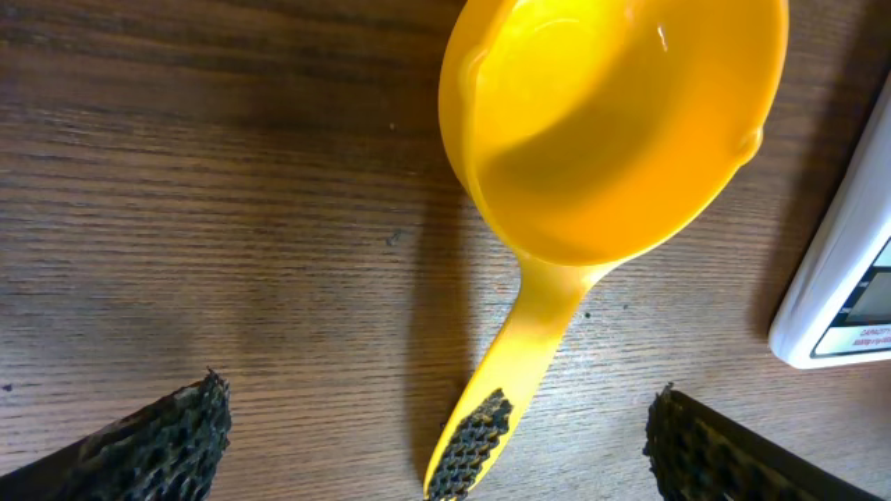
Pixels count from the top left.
Operator: If the camera pans left, does the white scale at 830,329 leave the frame later or earlier than whatever is at the centre right now?
Robot: earlier
Operator: Once the photo is flipped top to bottom, which side of the frame holds the white scale at 830,329, left or right?
Robot: right
